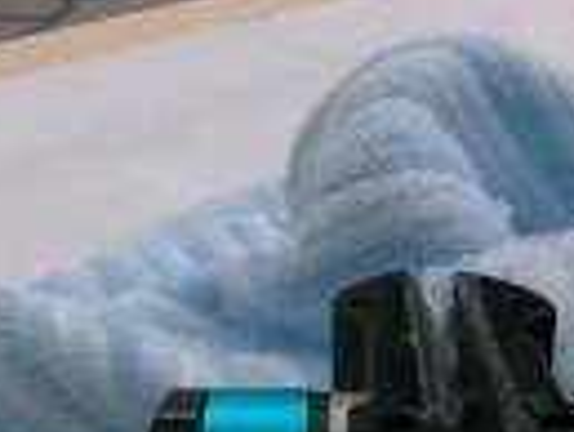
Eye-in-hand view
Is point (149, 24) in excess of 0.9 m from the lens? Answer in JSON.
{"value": false}

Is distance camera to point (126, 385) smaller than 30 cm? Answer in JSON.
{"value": true}

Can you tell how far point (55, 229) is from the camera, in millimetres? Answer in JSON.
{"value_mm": 311}

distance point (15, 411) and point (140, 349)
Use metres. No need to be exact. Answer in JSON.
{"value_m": 0.03}

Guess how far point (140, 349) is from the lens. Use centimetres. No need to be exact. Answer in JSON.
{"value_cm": 20}

